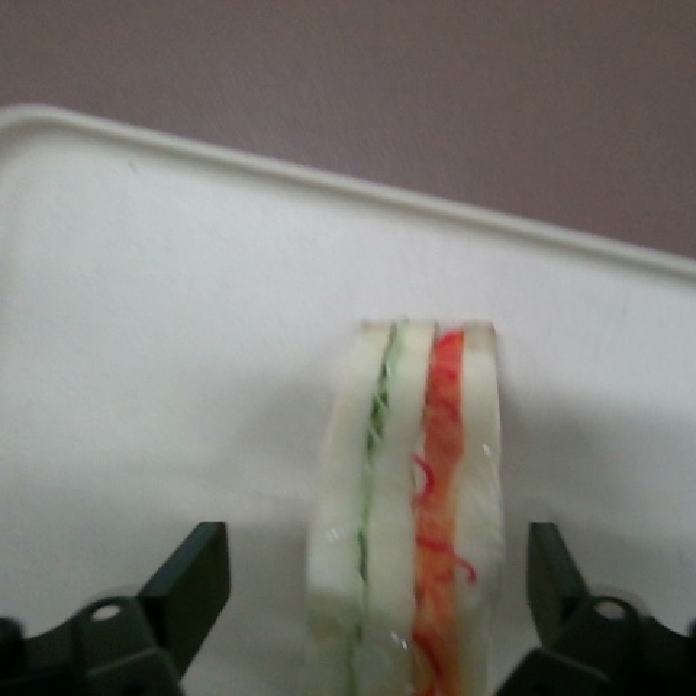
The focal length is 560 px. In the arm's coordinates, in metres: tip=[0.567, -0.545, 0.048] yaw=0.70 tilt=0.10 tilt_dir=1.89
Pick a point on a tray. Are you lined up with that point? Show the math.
Tray: at (145, 319)
Spot straight below the gripper: (382, 535)
Offset right in the picture ≈ -0.083 m
Offset up in the picture ≈ 0.062 m
Picture right, in the arm's axes = (cos(yaw), sin(yaw)) = (cos(0.70), sin(0.70)) = (0.765, 0.644)
Picture up, in the arm's axes = (-sin(yaw), cos(yaw)) = (-0.644, 0.765)
Move = offset right × picture right + offset up × picture up = -0.083 × (0.765, 0.644) + 0.062 × (-0.644, 0.765) = (-0.103, -0.006) m
Target = tip + move = (0.567, -0.545) + (-0.103, -0.006) = (0.464, -0.551) m
Length of the move = √((-0.103)² + (-0.006)²) = 0.103 m
Lined up (within 0.02 m)? 0.103 ≥ 0.02, so no
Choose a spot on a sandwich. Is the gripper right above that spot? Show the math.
Sandwich: at (408, 508)
Spot straight below the gripper: (382, 535)
Offset right in the picture ≈ 0.008 m
Offset up in the picture ≈ 0.013 m
Picture right, in the arm's axes = (cos(yaw), sin(yaw)) = (cos(0.70), sin(0.70)) = (0.765, 0.644)
Picture up, in the arm's axes = (-sin(yaw), cos(yaw)) = (-0.644, 0.765)
Move = offset right × picture right + offset up × picture up = 0.008 × (0.765, 0.644) + 0.013 × (-0.644, 0.765) = (-0.002, 0.015) m
Target = tip + move = (0.567, -0.545) + (-0.002, 0.015) = (0.565, -0.530) m
Length of the move = √((-0.002)² + 0.015²) = 0.015 m
Lined up (within 0.02 m)? 0.015 < 0.02, so yes
